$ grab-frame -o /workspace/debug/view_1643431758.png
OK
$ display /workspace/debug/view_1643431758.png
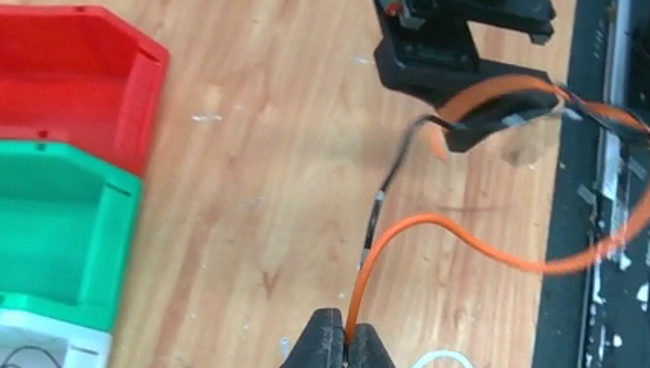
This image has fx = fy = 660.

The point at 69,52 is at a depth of 22.2 inches.
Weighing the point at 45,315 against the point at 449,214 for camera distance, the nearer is the point at 45,315.
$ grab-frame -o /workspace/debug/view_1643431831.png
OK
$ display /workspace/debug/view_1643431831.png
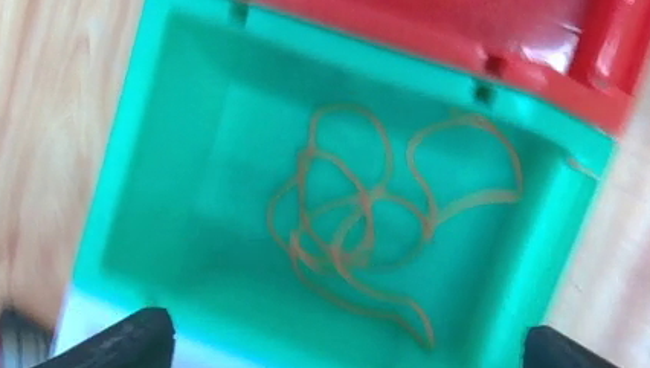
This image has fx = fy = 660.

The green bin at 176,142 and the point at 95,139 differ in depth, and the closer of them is the green bin at 176,142.
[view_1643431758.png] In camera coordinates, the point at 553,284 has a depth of 19.5 inches.
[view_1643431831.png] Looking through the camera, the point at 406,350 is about 10.8 inches away.
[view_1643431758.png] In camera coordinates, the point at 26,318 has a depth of 16.5 inches.
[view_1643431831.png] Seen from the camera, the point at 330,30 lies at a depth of 9.0 inches.
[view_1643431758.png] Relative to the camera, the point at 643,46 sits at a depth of 22.0 inches.
